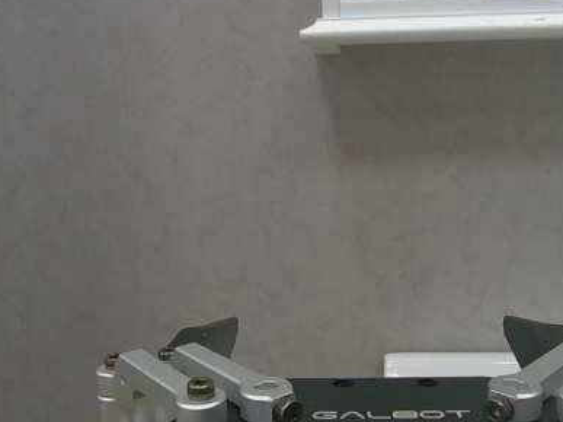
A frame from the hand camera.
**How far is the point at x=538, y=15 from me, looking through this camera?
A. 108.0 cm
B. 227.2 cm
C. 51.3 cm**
C. 51.3 cm

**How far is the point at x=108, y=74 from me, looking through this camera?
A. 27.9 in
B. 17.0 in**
A. 27.9 in

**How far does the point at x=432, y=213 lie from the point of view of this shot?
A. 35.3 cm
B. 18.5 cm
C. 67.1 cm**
C. 67.1 cm

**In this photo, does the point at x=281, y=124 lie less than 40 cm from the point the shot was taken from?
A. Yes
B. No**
B. No

